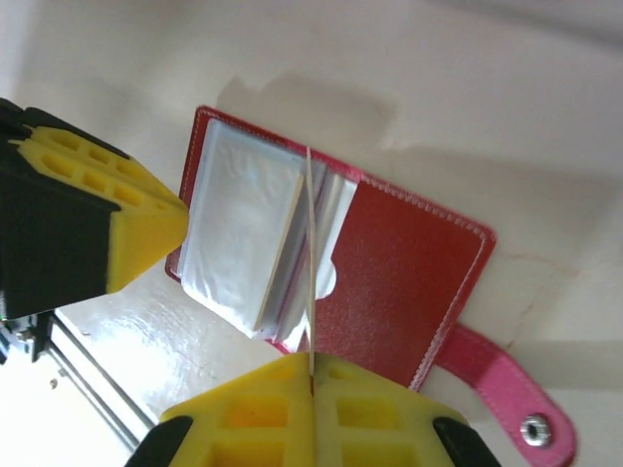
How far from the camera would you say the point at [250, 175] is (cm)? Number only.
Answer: 18.4
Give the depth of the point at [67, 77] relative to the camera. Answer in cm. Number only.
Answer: 27.3
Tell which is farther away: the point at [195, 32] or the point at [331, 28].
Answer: point at [195, 32]
